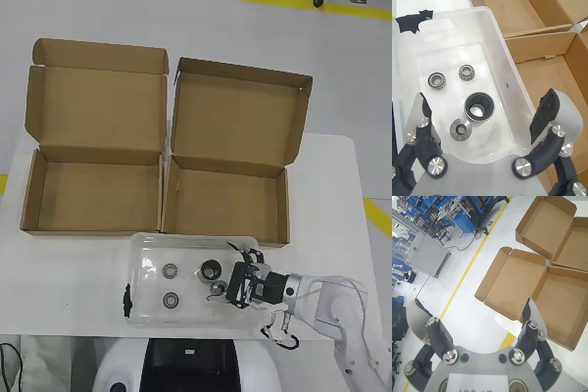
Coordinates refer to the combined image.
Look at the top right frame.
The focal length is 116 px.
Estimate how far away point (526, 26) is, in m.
0.347
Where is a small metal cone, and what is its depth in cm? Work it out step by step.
Pixel: (460, 129)
Edge pixels: (452, 137), (469, 121)
Size in pixels = sqrt((469 - 452)^2 + (137 - 121)^2) = 23 px
Actual size: about 3.7 cm
Depth = focal length * actual size / size in pixels = 116 * 3.7 / 23 = 18.7 cm
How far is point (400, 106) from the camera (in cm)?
15.8
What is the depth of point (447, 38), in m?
0.266
